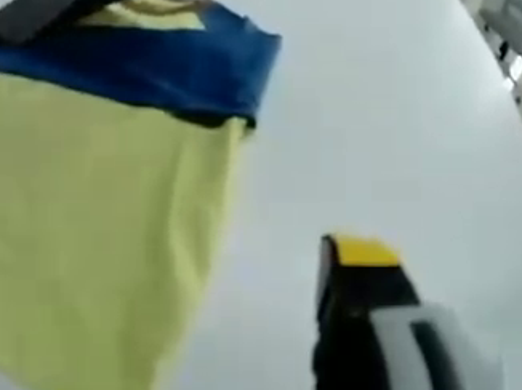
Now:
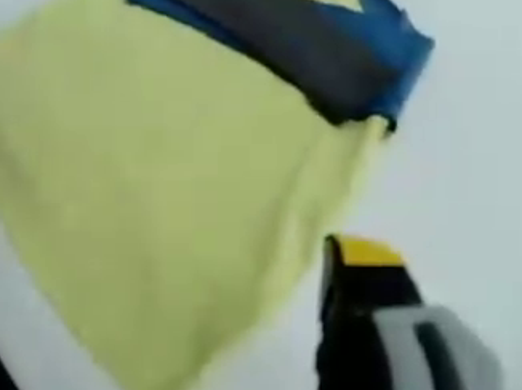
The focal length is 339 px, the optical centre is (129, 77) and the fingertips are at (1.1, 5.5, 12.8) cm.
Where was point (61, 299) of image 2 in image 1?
out of view
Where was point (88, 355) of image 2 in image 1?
out of view
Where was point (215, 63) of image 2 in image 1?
[75, 109]
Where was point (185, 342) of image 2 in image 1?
[119, 361]
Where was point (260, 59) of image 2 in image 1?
[113, 96]
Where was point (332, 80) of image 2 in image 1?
[185, 97]
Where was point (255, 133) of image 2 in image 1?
[122, 162]
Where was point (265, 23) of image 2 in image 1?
[112, 61]
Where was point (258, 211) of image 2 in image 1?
[143, 230]
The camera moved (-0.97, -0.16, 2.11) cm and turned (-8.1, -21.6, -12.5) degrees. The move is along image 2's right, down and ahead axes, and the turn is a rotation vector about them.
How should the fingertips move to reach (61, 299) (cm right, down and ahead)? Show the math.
Same point in image 1: out of view, so can't triangulate
Depth by eye: about 16.3 cm
Right of the camera: about -3.9 cm
Down from the camera: about 13.0 cm
Offset = (right, down, depth) - fingertips = (-3.9, 13.0, 16.3) - (1.1, 5.5, 12.8) = (-5.0, 7.5, 3.5) cm
If I closed now, would that point be between the fingertips? no
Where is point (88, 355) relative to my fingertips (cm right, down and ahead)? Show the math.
Same point in image 1: out of view, so can't triangulate
Depth by eye: about 13.7 cm
Right of the camera: about -2.2 cm
Down from the camera: about 15.2 cm
Offset = (right, down, depth) - fingertips = (-2.2, 15.2, 13.7) - (1.1, 5.5, 12.8) = (-3.3, 9.7, 0.9) cm
If I closed now, would that point be between the fingertips? no
